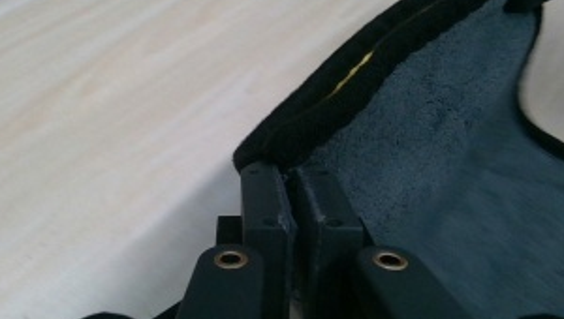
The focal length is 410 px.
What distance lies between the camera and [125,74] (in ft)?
0.803

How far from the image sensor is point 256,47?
269 millimetres

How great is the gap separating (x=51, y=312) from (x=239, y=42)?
0.627 feet

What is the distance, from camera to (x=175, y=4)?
0.939 feet

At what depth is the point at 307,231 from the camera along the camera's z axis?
84mm

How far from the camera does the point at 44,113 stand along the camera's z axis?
22.2 cm

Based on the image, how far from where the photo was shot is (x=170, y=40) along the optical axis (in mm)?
266

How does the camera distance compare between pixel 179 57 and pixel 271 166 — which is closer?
pixel 271 166

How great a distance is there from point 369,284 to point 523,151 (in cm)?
20.9

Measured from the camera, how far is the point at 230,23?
0.918 ft

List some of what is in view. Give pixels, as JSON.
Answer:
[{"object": "cloth", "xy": [452, 158]}]

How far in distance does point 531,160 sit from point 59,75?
27.6 centimetres

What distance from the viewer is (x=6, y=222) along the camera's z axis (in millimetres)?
185

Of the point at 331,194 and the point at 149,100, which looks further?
the point at 149,100

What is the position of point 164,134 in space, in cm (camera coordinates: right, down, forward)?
(-6.6, -1.4, 22.3)

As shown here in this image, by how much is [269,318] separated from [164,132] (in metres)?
0.166

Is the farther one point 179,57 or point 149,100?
point 179,57

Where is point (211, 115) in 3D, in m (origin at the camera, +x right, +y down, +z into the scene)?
(-0.041, -0.025, 0.234)
